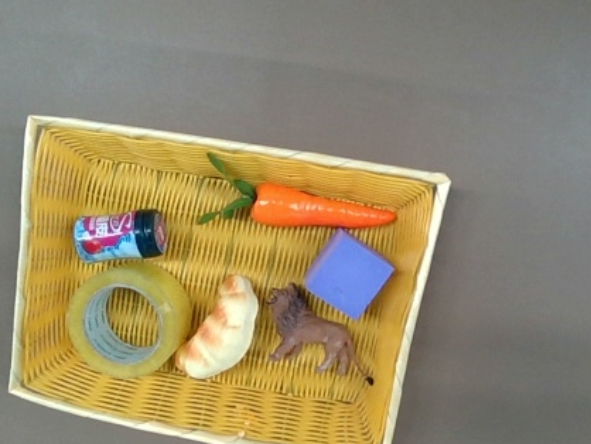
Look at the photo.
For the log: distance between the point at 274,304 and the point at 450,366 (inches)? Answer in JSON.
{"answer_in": 7.9}
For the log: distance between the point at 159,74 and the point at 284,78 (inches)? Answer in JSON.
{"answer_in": 5.0}
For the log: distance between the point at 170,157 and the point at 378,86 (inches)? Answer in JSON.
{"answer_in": 8.5}
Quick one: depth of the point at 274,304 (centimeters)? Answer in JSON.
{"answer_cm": 54.9}
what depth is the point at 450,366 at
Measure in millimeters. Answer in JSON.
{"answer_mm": 570}
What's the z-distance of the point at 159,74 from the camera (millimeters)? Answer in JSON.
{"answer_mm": 569}
